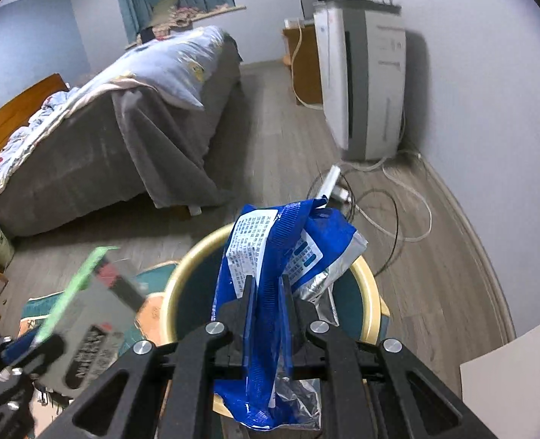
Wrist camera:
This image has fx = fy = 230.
So how far away from us is the spot at pixel (269, 53) in this picture, in cm? Digits only.
=> 233.6
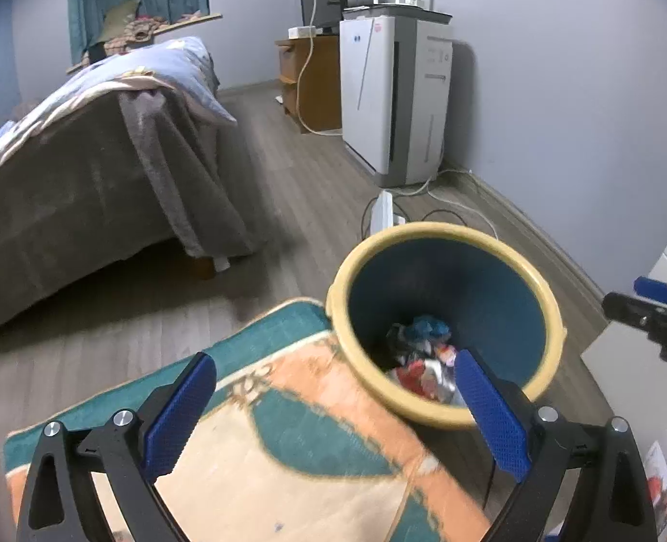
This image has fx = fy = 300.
So how far away from us is the spot at pixel (305, 203) in this picture, in cm? Digits only.
=> 89.1
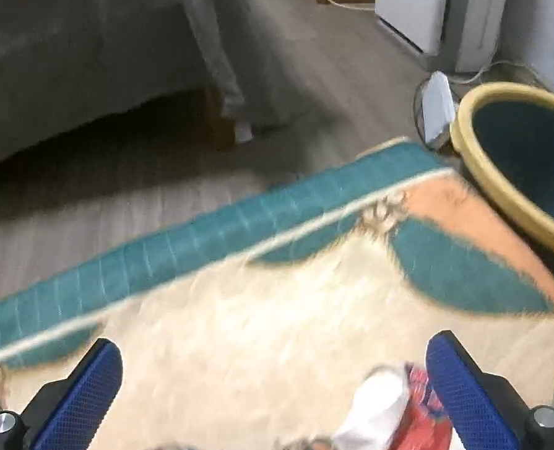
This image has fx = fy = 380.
So how far away from us is the spot at pixel (247, 448) in this picture, in cm? Digits only.
=> 18.7
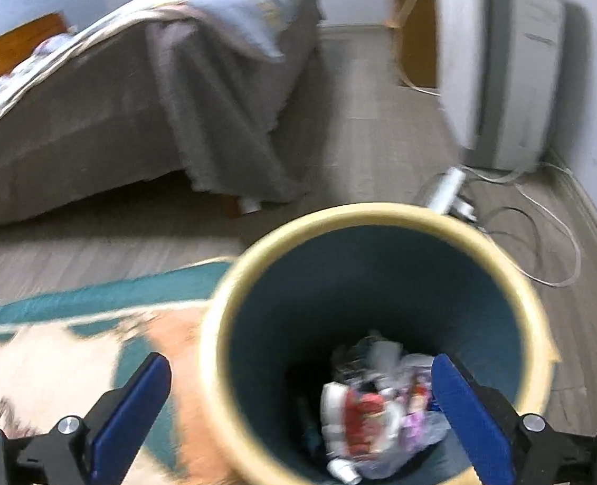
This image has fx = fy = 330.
So how far away from us is the spot at pixel (44, 346) in this picture, in cm? Digits only.
=> 27.3
